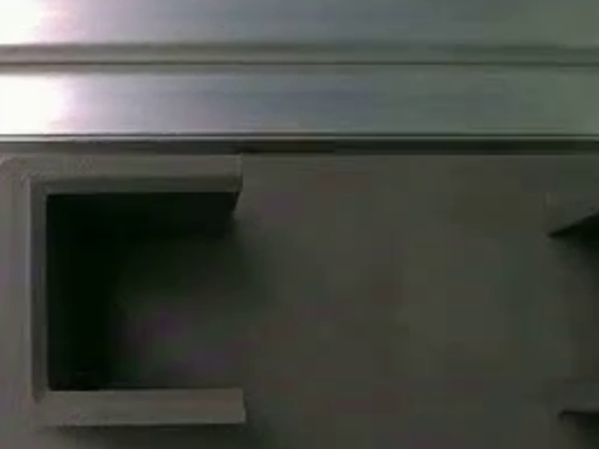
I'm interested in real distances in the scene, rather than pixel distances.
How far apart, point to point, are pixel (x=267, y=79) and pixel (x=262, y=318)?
Approximately 47 mm

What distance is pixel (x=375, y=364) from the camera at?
Approximately 171 mm

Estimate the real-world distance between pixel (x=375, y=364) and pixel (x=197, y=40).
Approximately 71 mm

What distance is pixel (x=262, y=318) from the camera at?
Approximately 170 mm

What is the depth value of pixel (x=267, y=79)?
Approximately 184 mm

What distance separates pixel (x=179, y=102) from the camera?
Approximately 181 mm

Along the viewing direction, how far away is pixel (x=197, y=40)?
Approximately 184 mm

